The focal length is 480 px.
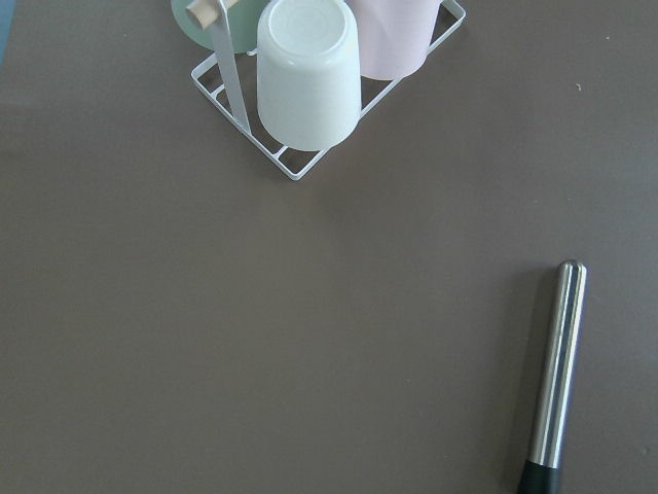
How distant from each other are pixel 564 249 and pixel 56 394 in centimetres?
45.3

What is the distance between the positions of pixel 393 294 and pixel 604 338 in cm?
19.3

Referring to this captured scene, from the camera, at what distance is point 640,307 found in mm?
432

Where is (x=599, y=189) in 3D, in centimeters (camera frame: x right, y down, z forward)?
(25.3, -5.6, 44.6)

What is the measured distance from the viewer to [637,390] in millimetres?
420

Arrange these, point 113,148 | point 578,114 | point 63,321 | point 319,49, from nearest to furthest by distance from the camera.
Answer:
point 319,49
point 63,321
point 113,148
point 578,114

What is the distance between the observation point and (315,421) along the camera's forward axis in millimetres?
396

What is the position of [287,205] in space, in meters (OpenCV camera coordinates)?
(-0.037, -0.039, 0.423)

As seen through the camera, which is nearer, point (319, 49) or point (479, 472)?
point (319, 49)

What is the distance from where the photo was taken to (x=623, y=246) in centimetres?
43.9

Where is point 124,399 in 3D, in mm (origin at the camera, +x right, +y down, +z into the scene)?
(-166, 122, 388)

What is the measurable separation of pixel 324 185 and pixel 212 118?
118 millimetres

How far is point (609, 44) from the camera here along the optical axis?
0.471 m

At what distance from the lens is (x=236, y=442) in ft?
1.278

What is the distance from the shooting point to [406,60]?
341 mm

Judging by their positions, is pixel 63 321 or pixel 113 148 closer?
pixel 63 321

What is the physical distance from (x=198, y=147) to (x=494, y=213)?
27.2cm

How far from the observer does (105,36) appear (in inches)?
17.17

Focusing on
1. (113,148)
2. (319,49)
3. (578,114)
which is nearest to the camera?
(319,49)

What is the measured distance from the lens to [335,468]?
0.392 meters

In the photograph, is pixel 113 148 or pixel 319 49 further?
pixel 113 148

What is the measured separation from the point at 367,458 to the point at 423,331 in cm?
11.4

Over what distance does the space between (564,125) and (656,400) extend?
0.262 m
